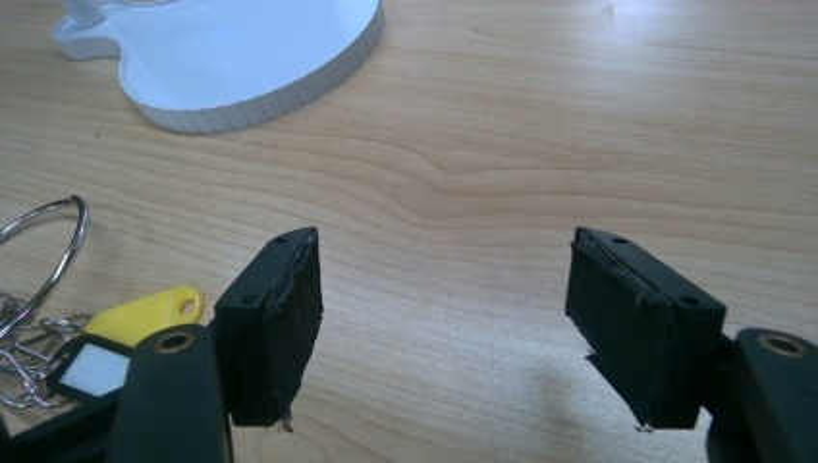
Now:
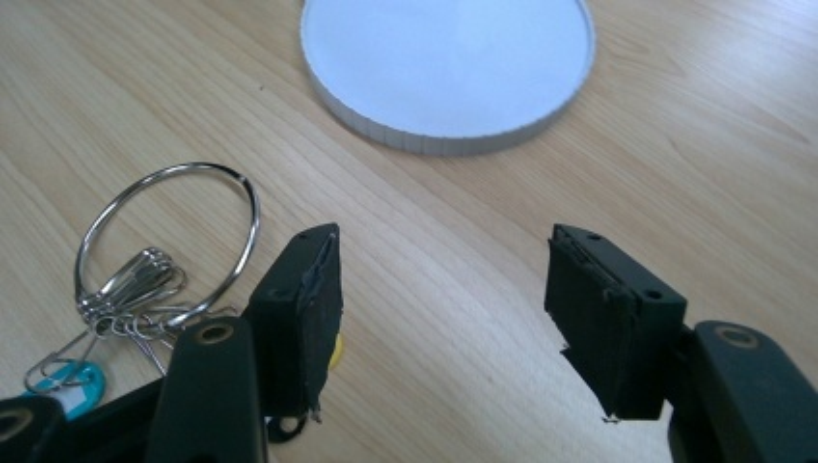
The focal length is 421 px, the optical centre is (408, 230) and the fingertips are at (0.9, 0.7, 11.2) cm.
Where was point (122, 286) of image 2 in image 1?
out of view
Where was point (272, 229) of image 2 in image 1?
[121, 235]
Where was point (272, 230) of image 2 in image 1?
[121, 236]
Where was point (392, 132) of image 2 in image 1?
[231, 108]
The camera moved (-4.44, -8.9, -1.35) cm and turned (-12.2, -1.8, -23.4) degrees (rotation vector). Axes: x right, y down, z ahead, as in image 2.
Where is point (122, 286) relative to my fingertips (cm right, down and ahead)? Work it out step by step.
Same point in image 1: out of view, so can't triangulate
Depth ≈ 17.6 cm
Right of the camera = (x - centre x) · depth / focal length = (122 - 408) · 17.6 / 421 = -12.0 cm
Down from the camera = (y - centre y) · depth / focal length = (286 - 230) · 17.6 / 421 = 2.3 cm
Offset = (right, down, depth) - fingertips = (-12.0, 2.3, 17.6) - (0.9, 0.7, 11.2) = (-12.9, 1.6, 6.4) cm
Would closing now pinch that exact spot? no
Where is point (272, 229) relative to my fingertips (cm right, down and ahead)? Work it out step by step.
Same point in image 1: (121, 235)
Lens distortion: small
Without the rotation = (121, 235) rotated by (12.2, 1.8, 23.4) degrees = (167, 31)
Parallax in y = 31 - 229 = -198 px
Pixels from centre = 31 - 230 = -199 px
Depth = (focal length · move down - pixels from centre · move ahead) / parallax = (421 · (-8.9) - (-199) · (-1.35)) / (-198) = (-3746.9 - 268.65) / (-198) = -4015.55 / (-198) = 20.3 cm
Right of the camera = (x - centre x) · depth / focal length = (272 - 408) · 20.3 / 421 = -6.6 cm
Down from the camera = (y - centre y) · depth / focal length = (229 - 230) · 20.3 / 421 = 0.0 cm
Offset = (right, down, depth) - fingertips = (-6.6, 0.0, 20.3) - (0.9, 0.7, 11.2) = (-7.5, -0.7, 9.1) cm
Would closing now pinch that exact spot? no
